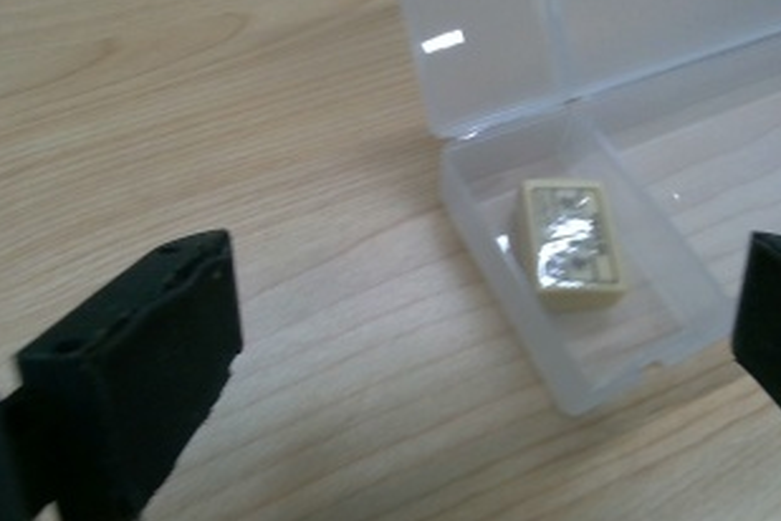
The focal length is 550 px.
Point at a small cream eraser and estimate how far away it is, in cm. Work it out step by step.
Position in the image: (564, 241)
Endpoints: (569, 180), (569, 309)
Span in pixels = 309 - 180 = 129 px
Actual span: about 3.5 cm
Depth = focal length * actual span / span in pixels = 550 * 3.5 / 129 = 14.9 cm
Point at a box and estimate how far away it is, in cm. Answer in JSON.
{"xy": [706, 64], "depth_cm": 17.5}
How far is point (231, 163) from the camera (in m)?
0.157
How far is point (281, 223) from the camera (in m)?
0.148
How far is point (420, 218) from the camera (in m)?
0.153
